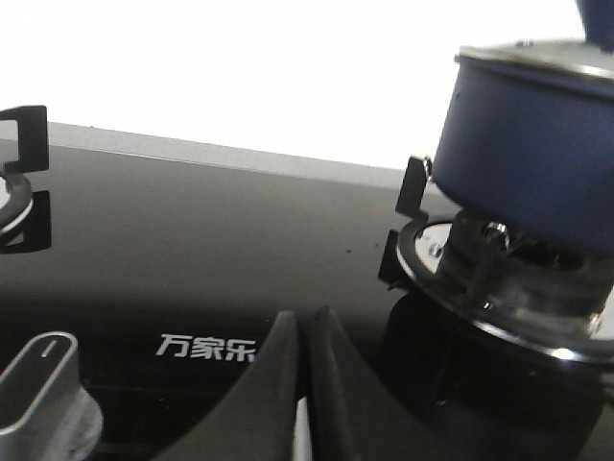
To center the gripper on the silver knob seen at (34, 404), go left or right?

left

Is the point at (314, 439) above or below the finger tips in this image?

below

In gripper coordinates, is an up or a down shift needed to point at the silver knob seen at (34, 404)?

down

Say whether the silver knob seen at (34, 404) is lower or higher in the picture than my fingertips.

lower

